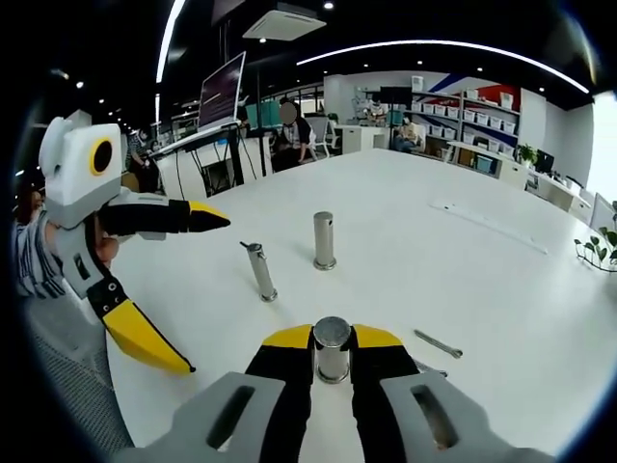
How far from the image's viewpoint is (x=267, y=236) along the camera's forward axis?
295mm

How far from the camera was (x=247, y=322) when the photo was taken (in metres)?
0.17

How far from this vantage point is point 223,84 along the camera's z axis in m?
0.48

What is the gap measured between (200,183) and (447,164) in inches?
76.58

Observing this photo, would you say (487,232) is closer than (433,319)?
No

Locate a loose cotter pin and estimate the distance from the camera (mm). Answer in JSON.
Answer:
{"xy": [439, 343], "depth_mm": 138}

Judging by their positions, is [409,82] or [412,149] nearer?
[412,149]

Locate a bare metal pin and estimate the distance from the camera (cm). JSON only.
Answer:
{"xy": [333, 347], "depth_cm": 9.3}

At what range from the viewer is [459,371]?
0.364 ft

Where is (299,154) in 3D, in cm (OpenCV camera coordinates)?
(-24.7, -93.2, 220.8)

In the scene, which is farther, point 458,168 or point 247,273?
point 458,168

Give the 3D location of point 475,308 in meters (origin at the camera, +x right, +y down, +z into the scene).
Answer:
(0.165, 0.077, 0.162)

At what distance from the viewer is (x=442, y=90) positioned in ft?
11.21

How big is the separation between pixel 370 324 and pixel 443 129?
5.14m

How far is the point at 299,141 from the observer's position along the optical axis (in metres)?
2.15

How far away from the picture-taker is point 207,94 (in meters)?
0.56

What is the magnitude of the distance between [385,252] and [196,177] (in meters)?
1.93

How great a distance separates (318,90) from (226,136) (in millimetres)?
5998

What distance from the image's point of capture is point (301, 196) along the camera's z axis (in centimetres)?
42.4
